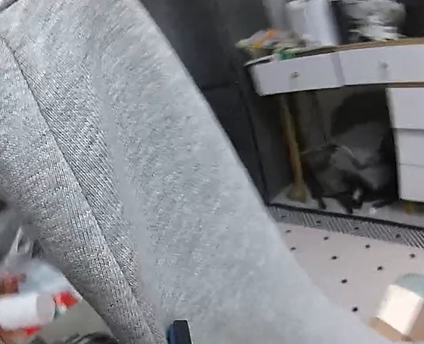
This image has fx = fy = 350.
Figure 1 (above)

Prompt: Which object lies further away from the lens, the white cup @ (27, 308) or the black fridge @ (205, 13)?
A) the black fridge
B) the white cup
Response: A

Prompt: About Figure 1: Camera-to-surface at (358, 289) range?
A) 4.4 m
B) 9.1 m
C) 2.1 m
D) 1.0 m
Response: D

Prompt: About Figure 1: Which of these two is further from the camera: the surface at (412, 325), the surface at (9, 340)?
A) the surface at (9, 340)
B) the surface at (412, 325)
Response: A

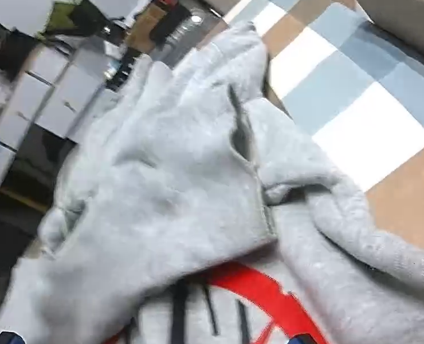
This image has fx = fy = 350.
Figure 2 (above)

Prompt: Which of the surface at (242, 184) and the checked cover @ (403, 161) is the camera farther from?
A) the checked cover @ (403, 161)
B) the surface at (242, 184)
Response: B

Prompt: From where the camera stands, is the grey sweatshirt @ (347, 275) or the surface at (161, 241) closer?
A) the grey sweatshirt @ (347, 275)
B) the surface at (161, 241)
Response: A

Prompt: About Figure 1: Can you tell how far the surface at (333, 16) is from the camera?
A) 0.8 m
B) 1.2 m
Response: B

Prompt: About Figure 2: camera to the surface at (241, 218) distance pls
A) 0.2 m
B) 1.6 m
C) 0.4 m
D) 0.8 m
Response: A

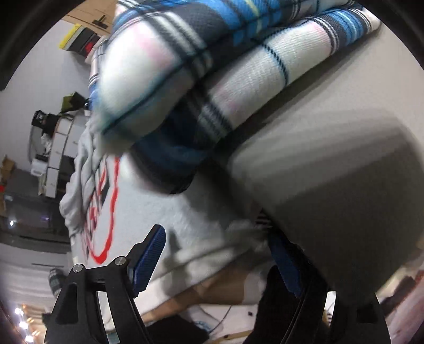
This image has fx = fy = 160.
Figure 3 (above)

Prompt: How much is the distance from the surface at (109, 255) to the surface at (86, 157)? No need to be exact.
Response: 0.3 m

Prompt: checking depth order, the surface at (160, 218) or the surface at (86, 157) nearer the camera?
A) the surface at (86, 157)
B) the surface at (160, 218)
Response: B

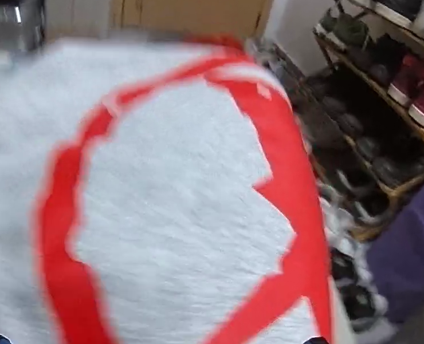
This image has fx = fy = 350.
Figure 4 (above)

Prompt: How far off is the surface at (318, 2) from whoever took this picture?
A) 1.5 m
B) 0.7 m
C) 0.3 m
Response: A

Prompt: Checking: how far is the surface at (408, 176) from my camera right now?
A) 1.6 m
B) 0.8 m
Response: B

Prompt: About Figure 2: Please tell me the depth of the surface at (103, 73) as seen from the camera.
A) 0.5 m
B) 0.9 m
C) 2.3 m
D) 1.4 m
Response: D

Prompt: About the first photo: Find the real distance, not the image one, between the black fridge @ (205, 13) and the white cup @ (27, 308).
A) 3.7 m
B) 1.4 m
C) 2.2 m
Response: B

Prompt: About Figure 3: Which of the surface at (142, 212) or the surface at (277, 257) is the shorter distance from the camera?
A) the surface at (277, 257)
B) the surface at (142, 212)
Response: A

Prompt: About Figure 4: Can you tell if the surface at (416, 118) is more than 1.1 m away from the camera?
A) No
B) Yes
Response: A

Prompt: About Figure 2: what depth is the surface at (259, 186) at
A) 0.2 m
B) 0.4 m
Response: A

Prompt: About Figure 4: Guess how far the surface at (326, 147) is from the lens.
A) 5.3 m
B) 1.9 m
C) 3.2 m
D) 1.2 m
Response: D

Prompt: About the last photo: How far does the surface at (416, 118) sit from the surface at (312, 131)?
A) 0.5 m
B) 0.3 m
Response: A

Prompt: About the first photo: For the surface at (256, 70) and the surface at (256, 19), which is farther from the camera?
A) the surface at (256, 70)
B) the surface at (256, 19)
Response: B

